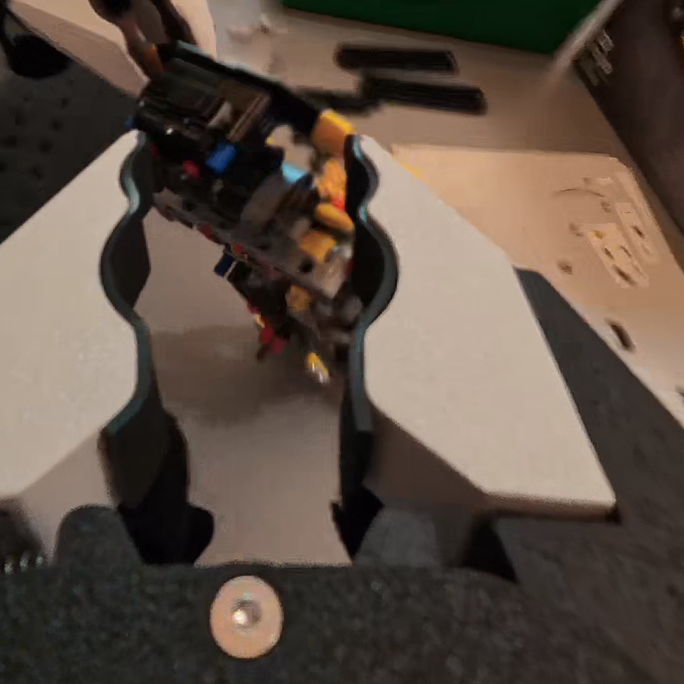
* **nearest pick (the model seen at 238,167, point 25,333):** point 25,333
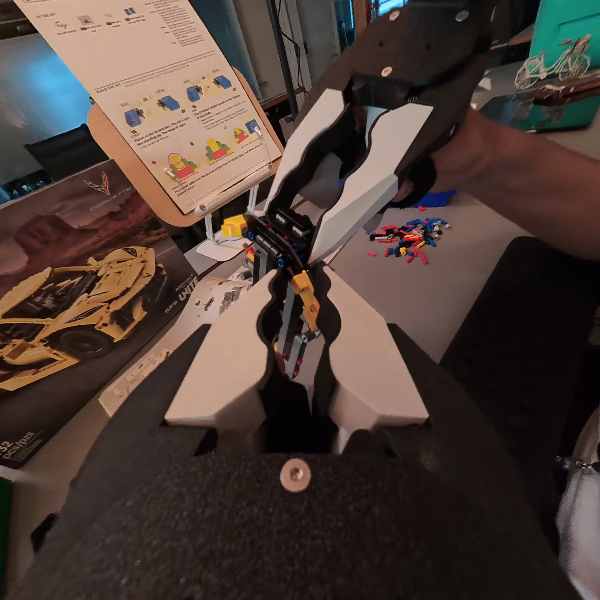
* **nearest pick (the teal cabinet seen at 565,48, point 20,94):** teal cabinet seen at 565,48
